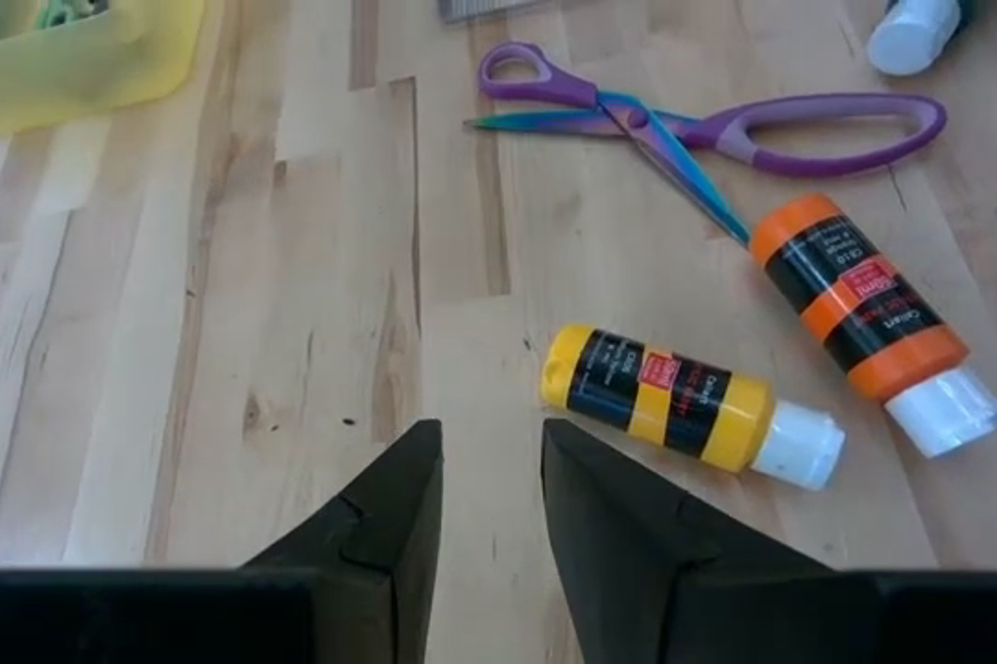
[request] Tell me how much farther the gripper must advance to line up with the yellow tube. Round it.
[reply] That'd be 0.08 m.
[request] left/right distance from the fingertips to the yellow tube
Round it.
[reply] 0.08 m right.
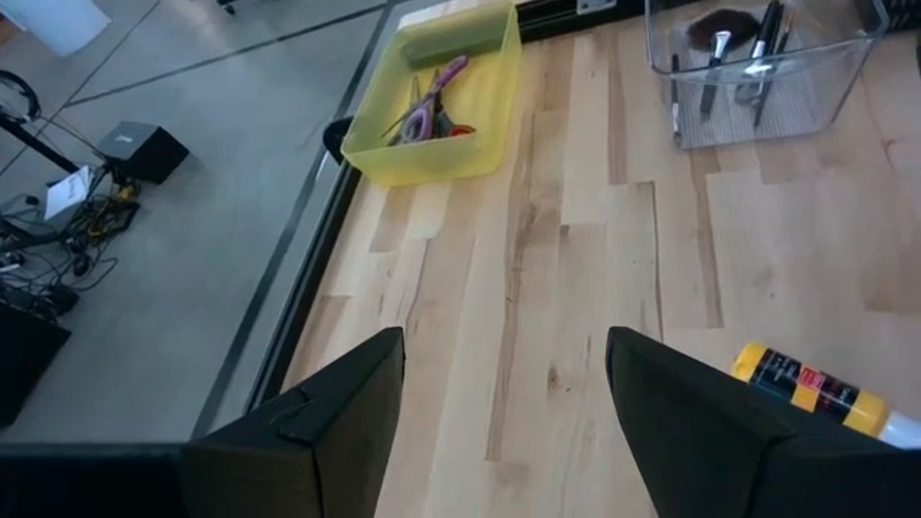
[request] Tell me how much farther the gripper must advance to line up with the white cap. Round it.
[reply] That'd be 0.11 m.
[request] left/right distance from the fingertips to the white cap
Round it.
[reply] 0.23 m right.
